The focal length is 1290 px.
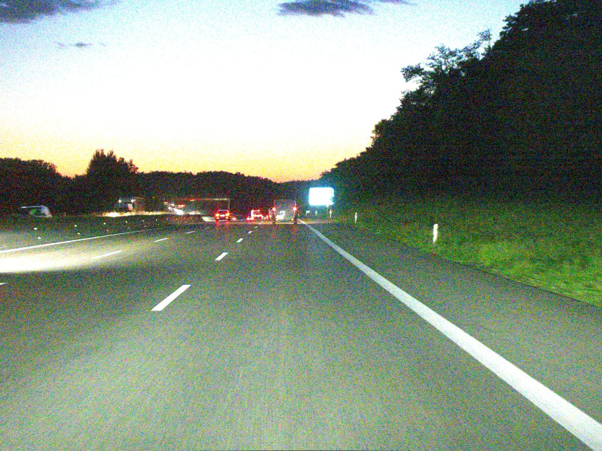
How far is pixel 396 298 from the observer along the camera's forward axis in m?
21.9

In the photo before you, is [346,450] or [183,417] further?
[183,417]

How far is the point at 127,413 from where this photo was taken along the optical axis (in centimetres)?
947

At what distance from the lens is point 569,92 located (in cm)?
5649

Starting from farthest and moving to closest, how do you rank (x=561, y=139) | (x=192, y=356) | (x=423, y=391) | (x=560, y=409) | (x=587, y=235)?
1. (x=561, y=139)
2. (x=587, y=235)
3. (x=192, y=356)
4. (x=423, y=391)
5. (x=560, y=409)

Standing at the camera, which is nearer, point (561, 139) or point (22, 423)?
point (22, 423)

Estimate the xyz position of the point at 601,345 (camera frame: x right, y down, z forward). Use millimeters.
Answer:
(3444, 1375, 14832)

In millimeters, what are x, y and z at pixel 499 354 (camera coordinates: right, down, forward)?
(2121, 1366, 13787)

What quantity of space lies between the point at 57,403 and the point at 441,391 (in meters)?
3.18

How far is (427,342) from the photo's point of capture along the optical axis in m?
14.9

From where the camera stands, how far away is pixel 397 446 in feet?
27.1

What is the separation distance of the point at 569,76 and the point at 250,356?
154 ft

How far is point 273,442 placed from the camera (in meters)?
8.44

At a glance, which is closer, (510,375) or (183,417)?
(183,417)

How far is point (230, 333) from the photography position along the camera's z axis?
50.8 ft

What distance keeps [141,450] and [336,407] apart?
2.36 meters

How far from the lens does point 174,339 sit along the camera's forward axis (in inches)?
577

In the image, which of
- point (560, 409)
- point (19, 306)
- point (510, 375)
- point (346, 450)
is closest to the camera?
point (346, 450)

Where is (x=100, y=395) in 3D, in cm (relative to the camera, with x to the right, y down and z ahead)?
(-160, 136, 1031)

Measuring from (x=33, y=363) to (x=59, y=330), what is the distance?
3.21 metres

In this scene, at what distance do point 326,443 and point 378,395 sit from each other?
2326mm

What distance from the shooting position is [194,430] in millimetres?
8832

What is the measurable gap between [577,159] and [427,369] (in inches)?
1594
